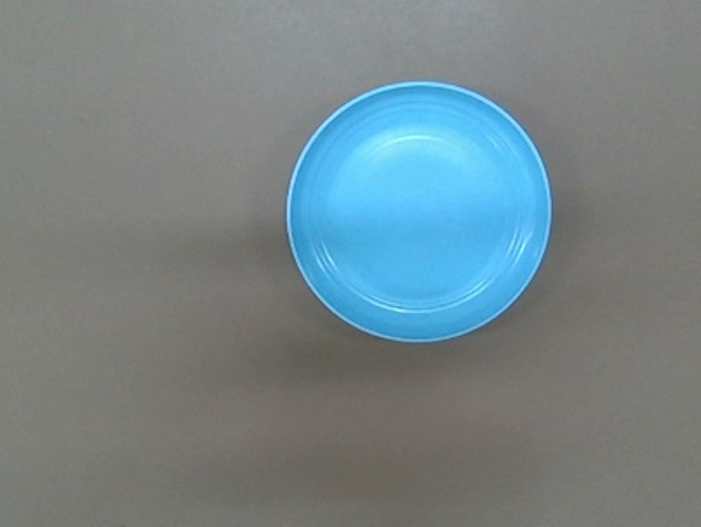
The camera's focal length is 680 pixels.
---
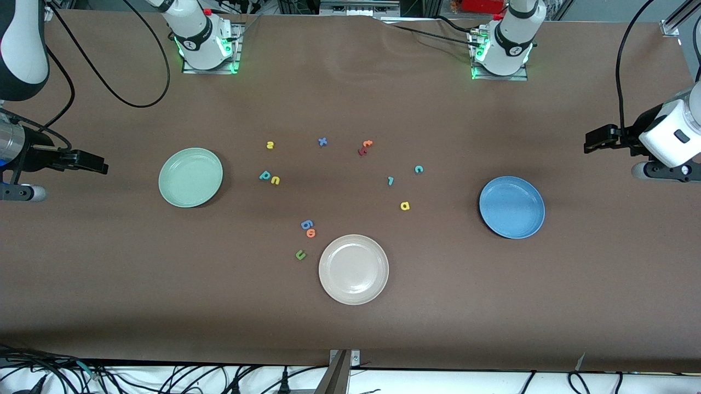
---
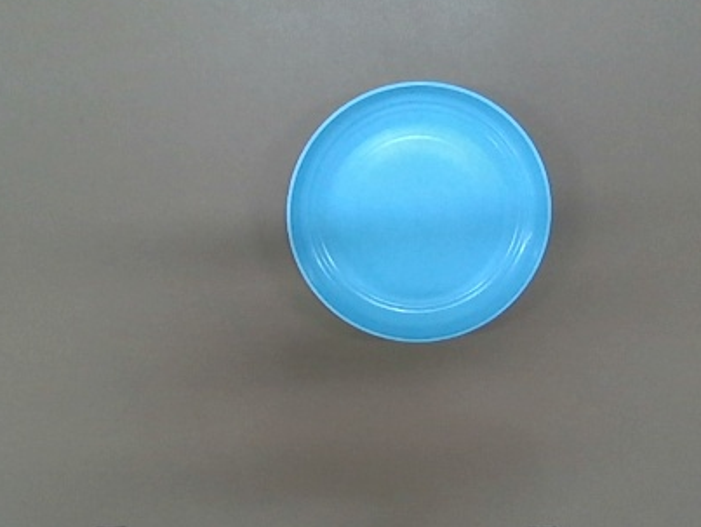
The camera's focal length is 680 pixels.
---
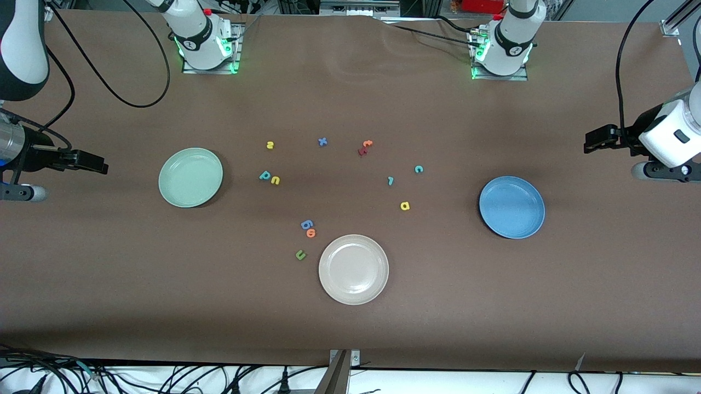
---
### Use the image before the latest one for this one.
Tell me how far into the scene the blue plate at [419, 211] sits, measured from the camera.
approx. 520 mm

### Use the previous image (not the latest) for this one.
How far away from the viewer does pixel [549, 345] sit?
approx. 549 mm

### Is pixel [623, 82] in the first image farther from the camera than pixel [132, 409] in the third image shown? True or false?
false

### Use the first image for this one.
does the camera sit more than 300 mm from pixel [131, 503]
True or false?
true

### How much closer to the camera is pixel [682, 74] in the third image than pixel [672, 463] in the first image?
77 mm

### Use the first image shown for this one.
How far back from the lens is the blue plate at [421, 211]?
approx. 520 mm

